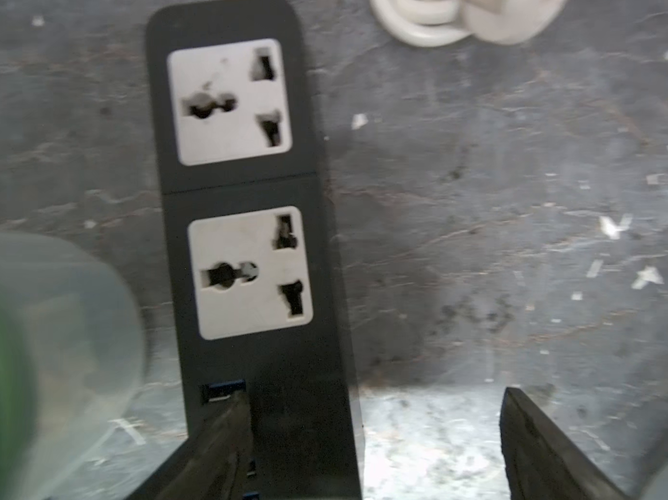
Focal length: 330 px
<question>How far away along the pointing direction is the black power strip at <292, 367> from the gripper fingertips? Use mm.</question>
<answer>6 mm</answer>
<question>Which horizontal and vertical shift centers the end effector on the black power strip at <292, 367>? Use mm.</question>
<answer>Left 25 mm; up 12 mm</answer>
